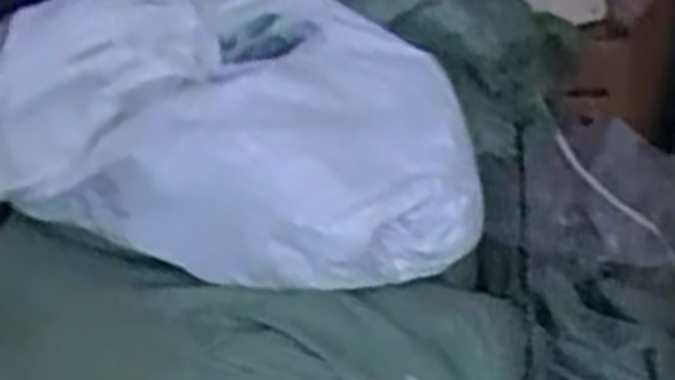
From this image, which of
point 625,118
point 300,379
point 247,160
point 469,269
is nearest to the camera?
point 300,379

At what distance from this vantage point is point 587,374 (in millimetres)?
1603

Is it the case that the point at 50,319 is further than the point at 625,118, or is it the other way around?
the point at 625,118

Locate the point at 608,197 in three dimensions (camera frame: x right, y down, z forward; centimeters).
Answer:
(45.3, 1.2, 176.9)

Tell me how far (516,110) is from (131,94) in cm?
61.5

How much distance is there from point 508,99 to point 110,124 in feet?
2.105

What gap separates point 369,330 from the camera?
119.8 cm

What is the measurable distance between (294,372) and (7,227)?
1.606 feet

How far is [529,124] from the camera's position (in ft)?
5.465

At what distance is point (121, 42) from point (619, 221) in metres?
0.858

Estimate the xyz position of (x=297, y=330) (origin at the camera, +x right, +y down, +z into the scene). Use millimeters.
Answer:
(-43, 153, 1160)

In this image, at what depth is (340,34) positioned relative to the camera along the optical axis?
1.432 metres

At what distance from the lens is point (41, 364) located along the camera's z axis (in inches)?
50.97

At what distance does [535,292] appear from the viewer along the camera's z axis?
1635 mm

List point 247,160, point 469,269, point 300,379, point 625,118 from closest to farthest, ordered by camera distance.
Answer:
point 300,379
point 247,160
point 469,269
point 625,118

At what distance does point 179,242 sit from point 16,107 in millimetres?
317

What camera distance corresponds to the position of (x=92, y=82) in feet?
4.500

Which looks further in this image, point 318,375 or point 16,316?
point 16,316

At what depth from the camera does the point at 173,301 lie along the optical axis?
1.218m

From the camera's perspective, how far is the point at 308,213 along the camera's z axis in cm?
122.3

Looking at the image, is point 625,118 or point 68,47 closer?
point 68,47

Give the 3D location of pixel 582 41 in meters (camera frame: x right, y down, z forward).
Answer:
(0.385, -0.234, 1.661)

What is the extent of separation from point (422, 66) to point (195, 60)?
1.002 ft
